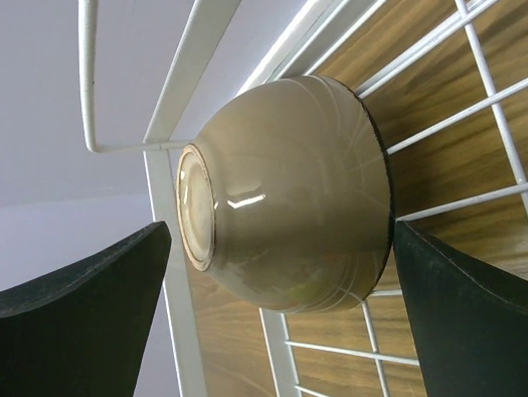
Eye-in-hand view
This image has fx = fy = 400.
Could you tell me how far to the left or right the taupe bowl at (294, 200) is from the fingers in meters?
0.005 metres right.
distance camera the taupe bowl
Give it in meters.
0.129 metres.
